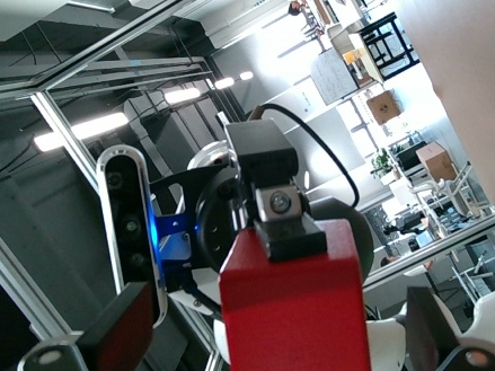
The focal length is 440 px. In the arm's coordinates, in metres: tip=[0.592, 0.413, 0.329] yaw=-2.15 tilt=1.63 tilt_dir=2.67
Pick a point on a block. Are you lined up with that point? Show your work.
Block: pixel (294, 317)
Spot straight below the gripper: (355, 260)
Gap right in the picture ≈ 0.004 m
Gap up in the picture ≈ 0.011 m (measured parallel to the ground, though from here the point appears below the landing spot)
Picture right, in the arm's axes = (cos(yaw), sin(yaw)) = (cos(-2.15), sin(-2.15)) = (-0.547, -0.837)
Picture up, in the arm's axes = (-sin(yaw), cos(yaw)) = (0.837, -0.547)
Move = gap right · picture right + gap up · picture up = 0.004 · (-0.547, -0.837) + 0.011 · (0.837, -0.547) = (0.007, -0.009) m
New position = tip + move = (0.592, 0.413) + (0.007, -0.009) = (0.599, 0.404) m
Distance to move = √(0.007² + (-0.009)²) = 0.011 m
Lined up (within 0.02 m)? 0.011 < 0.02, so yes
